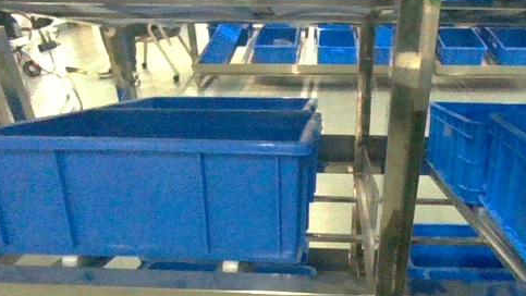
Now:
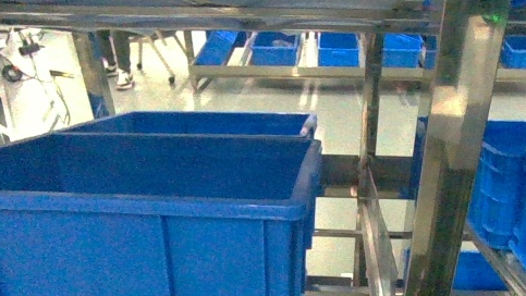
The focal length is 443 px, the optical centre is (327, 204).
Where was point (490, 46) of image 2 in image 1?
[432, 17]
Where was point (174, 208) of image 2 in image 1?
[211, 147]
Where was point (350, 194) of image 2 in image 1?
[347, 170]
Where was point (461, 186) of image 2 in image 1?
[418, 114]
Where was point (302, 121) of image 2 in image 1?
[304, 102]
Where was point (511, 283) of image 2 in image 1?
[479, 228]
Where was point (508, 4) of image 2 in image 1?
out of view
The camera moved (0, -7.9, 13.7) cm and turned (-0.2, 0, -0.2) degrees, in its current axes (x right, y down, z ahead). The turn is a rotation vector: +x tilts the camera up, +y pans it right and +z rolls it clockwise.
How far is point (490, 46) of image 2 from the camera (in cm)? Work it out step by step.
Same point in image 1: (432, 17)
Lens distortion: small
Without the rotation = (432, 17) rotated by (0.2, 0, 0.2) degrees = (433, 16)
Shift in x = 433 - 490 = -57 px
Pixels from centre = 433 - 327 = 106 px
Depth = (focal length * move right - pixels from centre * move ahead) / shift = (443 * 0 - 106 * 13.7) / (-57) = (0 - 1452.2) / (-57) = -1452.2 / (-57) = 25.5 cm
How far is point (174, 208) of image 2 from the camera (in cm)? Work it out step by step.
Same point in image 1: (211, 147)
Lens distortion: small
Without the rotation = (211, 147) rotated by (0.2, 0, 0.2) degrees = (211, 145)
Shift in y = 145 - 208 = -63 px
Pixels from centre = 145 - 204 = -59 px
Depth = (focal length * move down - pixels from centre * move ahead) / shift = (443 * (-7.9) - (-59) * 13.7) / (-63) = (-3499.7 - (-808.3)) / (-63) = -2691.4 / (-63) = 42.7 cm
